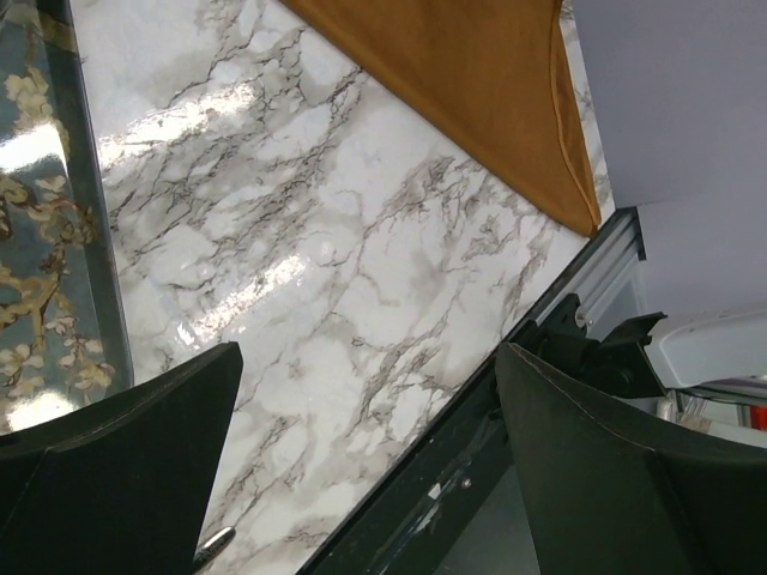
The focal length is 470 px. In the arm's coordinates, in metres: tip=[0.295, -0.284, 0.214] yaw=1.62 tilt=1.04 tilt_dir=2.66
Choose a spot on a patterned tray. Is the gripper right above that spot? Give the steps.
Patterned tray: pixel (65, 358)
Where the gripper would land: (176, 313)
Gap right in the picture ≈ -0.060 m
Gap up in the picture ≈ -0.022 m
Picture right, in the arm's axes = (cos(yaw), sin(yaw)) = (cos(1.62), sin(1.62)) = (-0.049, 0.999)
Picture up, in the arm's axes = (-sin(yaw), cos(yaw)) = (-0.999, -0.049)
Move = gap right × picture right + gap up × picture up = -0.060 × (-0.049, 0.999) + (-0.022) × (-0.999, -0.049) = (0.025, -0.059) m
Goal = tip + move = (0.295, -0.284) + (0.025, -0.059) = (0.320, -0.343) m
Length of the move = √(0.025² + (-0.059)²) = 0.064 m
Lined up (within 0.02 m)? 0.064 ≥ 0.02, so no
